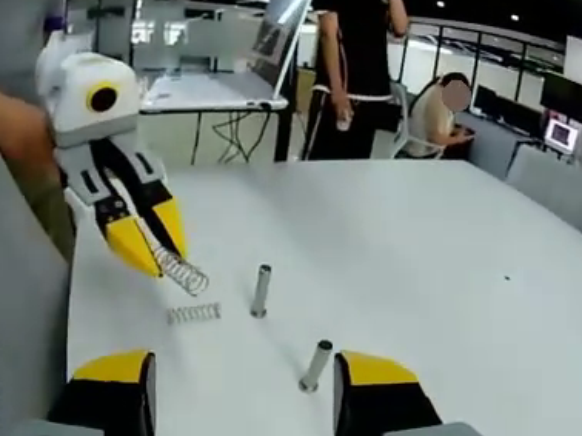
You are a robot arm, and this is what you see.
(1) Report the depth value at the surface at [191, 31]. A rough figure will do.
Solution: 14 ft
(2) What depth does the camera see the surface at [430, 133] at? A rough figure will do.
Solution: 8 ft
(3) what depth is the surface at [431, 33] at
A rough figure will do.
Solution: 15 ft
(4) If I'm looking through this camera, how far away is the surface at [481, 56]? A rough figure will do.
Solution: 14 ft
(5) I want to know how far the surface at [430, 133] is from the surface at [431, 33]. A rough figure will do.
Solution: 12 ft
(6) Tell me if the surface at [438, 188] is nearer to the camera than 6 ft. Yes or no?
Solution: yes
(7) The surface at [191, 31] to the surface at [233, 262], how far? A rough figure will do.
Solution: 17 ft
